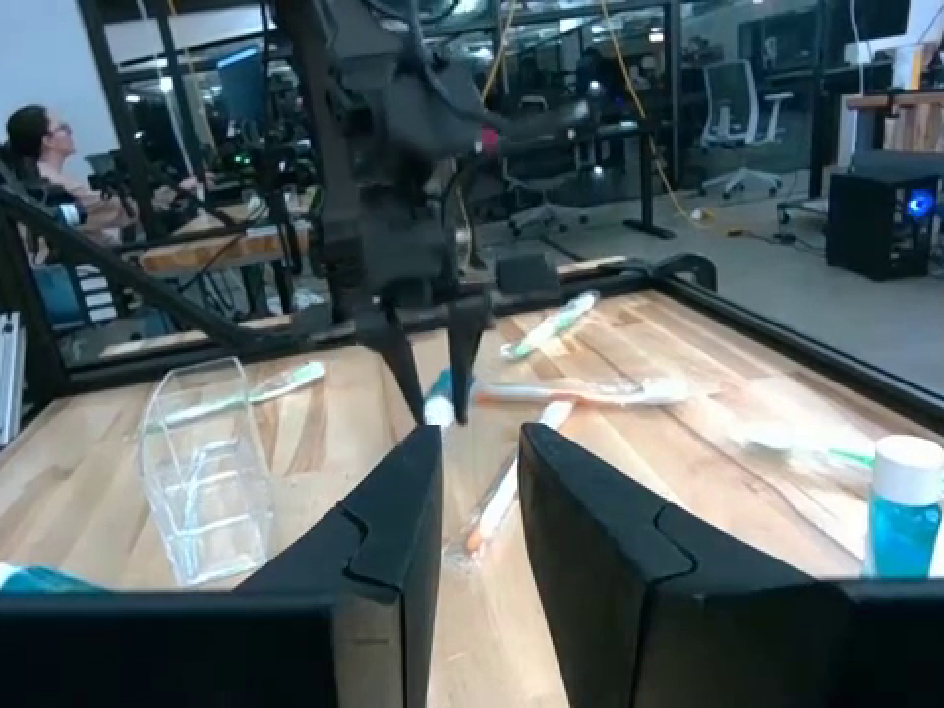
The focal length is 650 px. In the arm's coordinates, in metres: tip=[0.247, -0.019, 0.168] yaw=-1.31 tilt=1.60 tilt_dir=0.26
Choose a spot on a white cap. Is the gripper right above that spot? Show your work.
White cap: pixel (909, 471)
Going straight down, the gripper lands: below the image
Error right in the image ≈ 0.157 m
Error up in the image ≈ 0.120 m
Image right, in the arm's axes = (cos(yaw), sin(yaw)) = (cos(-1.31), sin(-1.31)) = (0.258, -0.966)
Image up, in the arm's axes = (-sin(yaw), cos(yaw)) = (0.966, 0.258)
Move = error right · image right + error up · image up = 0.157 · (0.258, -0.966) + 0.120 · (0.966, 0.258) = (0.156, -0.121) m
New position = tip + move = (0.247, -0.019) + (0.156, -0.121) = (0.403, -0.140) m
Distance to move = √(0.156² + (-0.121)²) = 0.197 m
Lined up (within 0.02 m)? 0.197 ≥ 0.02, so no
